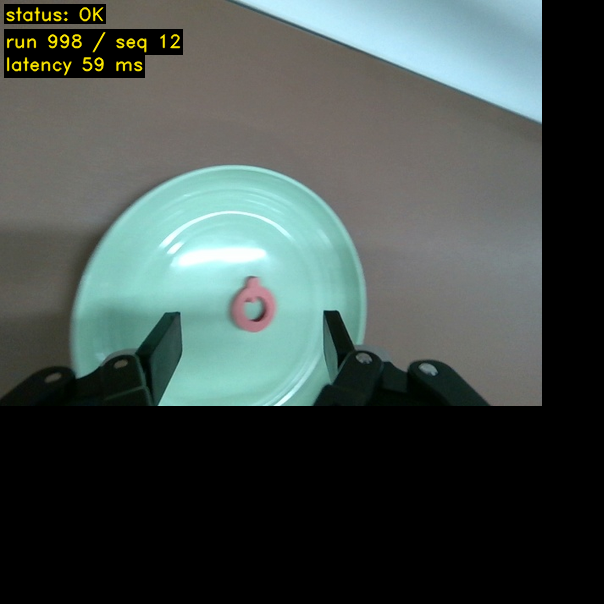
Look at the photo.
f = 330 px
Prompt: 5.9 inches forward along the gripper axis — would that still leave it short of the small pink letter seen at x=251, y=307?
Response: no

